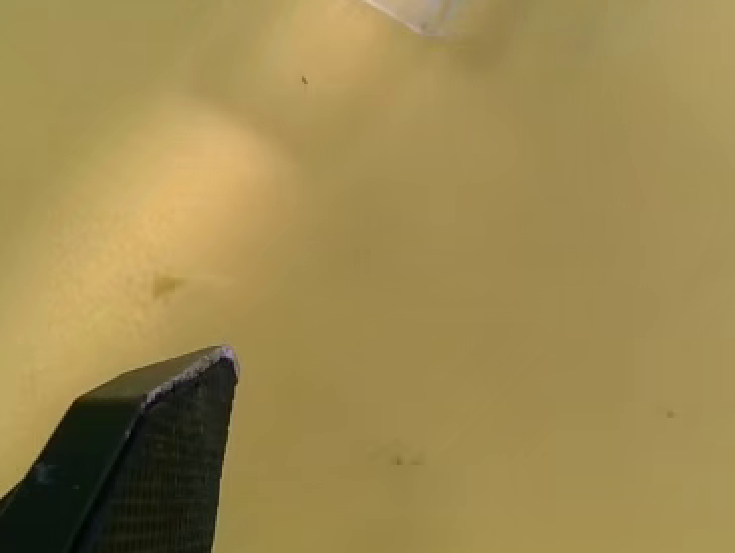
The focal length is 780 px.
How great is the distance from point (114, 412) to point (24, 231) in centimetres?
8.0

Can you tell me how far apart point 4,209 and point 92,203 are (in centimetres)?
1.5

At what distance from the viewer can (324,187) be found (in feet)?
0.515

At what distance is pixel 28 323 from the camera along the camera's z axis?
138 mm

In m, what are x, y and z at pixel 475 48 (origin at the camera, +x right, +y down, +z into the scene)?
(0.024, -0.051, 0.174)

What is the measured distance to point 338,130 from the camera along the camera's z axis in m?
0.162

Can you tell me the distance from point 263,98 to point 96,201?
0.039 m

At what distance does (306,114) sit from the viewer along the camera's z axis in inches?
6.39

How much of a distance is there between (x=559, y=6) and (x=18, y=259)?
0.130m

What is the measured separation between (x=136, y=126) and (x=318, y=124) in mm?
36

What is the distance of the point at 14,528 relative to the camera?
0.063m

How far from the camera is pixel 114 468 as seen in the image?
68 millimetres

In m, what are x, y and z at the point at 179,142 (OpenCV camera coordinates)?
(-0.036, -0.026, 0.155)

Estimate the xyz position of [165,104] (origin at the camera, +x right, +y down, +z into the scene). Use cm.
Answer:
(-4.0, -3.4, 15.7)

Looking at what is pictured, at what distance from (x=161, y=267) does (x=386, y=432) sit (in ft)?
0.167

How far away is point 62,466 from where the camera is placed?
0.069 m

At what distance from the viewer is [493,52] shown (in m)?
0.175

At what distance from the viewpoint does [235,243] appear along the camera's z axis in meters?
0.150
